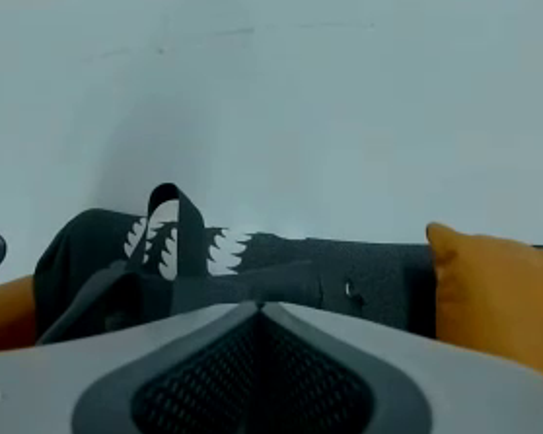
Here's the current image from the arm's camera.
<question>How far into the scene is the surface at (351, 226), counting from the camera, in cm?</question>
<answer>Somewhere near 35.6 centimetres.</answer>
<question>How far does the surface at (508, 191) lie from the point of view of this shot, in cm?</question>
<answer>Maybe 30.3 centimetres.</answer>
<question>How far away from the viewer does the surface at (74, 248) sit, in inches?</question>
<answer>Approximately 16.0 inches.</answer>
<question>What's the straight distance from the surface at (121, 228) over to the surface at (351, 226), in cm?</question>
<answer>Around 31.6 centimetres.</answer>
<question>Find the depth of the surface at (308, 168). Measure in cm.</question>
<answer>Roughly 35.7 centimetres.</answer>
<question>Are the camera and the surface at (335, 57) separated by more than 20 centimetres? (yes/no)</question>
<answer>Yes</answer>
